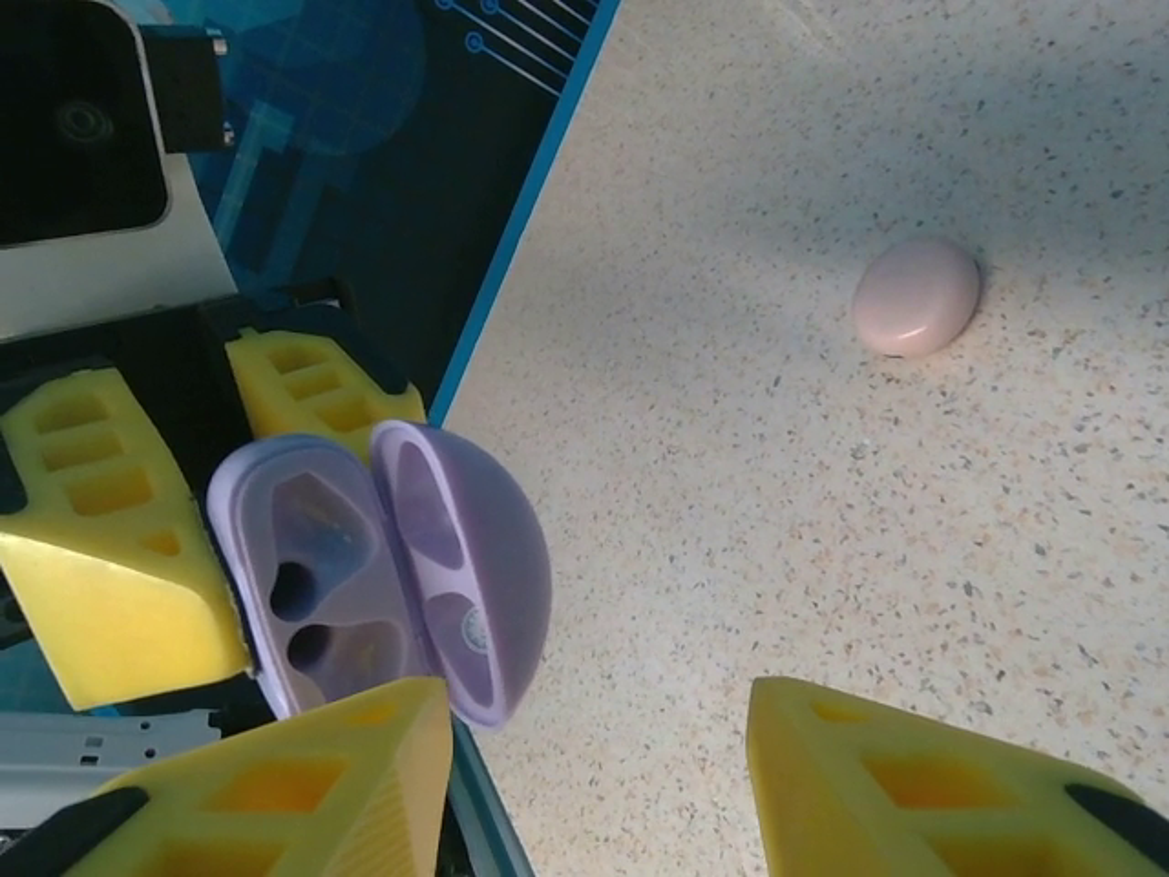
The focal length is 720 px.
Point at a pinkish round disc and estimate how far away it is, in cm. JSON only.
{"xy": [916, 300], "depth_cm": 27.1}
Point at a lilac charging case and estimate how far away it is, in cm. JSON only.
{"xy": [408, 570], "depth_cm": 10.6}
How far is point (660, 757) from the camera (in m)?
0.339
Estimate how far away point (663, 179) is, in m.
0.489
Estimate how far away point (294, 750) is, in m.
0.071
